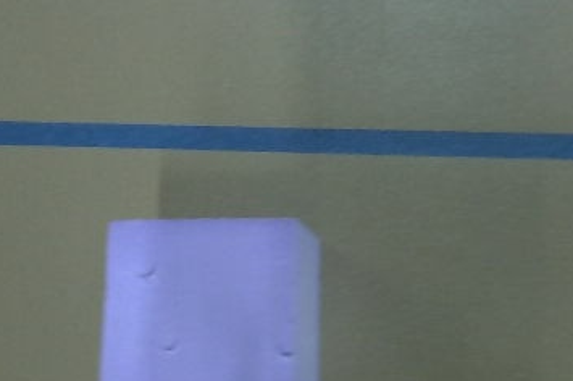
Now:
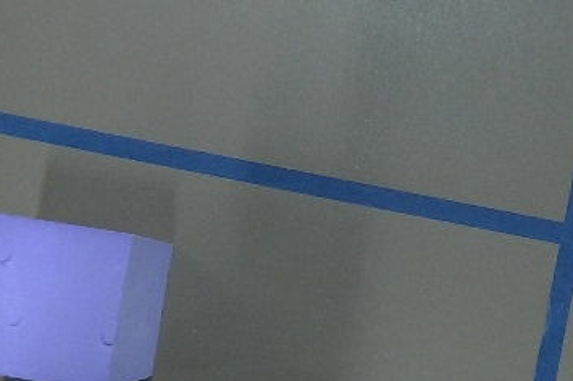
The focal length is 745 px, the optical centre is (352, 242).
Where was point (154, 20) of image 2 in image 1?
out of view
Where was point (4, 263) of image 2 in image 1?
[146, 278]
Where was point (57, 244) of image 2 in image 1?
[205, 245]
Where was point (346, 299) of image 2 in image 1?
[532, 271]
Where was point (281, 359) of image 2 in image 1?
[468, 353]
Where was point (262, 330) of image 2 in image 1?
[439, 322]
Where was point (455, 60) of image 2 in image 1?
out of view
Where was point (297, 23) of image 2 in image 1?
out of view
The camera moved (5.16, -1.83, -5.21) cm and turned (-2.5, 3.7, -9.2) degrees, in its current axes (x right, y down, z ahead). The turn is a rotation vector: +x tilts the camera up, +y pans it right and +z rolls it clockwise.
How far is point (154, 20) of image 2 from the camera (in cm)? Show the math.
Match in image 1: out of view, so can't triangulate
Estimated depth ≈ 34.6 cm
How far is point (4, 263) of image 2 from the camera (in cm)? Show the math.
Match in image 1: (146, 278)
Lens distortion: small
Corrected for the turn = (146, 278) rotated by (2.5, -3.7, 9.2) degrees = (93, 208)
Disparity in x = 93 - 4 = 89 px
Pixels from centre = 93 - 352 = -259 px
Depth = (focal length * move right - pixels from centre * move ahead) / disparity = (745 * 5.16 - (-259) * (-5.21)) / 89 = (3844.2 - 1349.39) / 89 = 2494.81 / 89 = 28.0 cm
